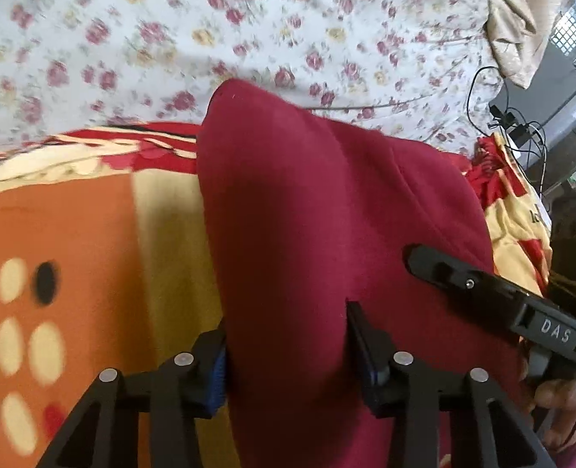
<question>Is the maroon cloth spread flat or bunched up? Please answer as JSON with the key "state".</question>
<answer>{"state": "bunched up"}</answer>
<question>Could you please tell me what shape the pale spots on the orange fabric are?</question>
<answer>The pale spots on the orange fabric are round.</answer>
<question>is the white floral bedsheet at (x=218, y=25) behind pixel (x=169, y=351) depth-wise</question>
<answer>yes</answer>
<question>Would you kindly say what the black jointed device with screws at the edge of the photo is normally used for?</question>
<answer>Gripping and holding objects</answer>
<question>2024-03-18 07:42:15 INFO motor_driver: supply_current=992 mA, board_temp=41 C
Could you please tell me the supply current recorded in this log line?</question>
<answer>992 mA</answer>
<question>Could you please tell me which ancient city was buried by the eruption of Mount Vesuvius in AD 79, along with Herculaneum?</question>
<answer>The city of Pompeii was buried by that eruption.</answer>
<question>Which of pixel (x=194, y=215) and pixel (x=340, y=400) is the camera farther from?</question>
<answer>pixel (x=194, y=215)</answer>
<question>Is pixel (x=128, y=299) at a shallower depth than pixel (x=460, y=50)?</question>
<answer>yes</answer>
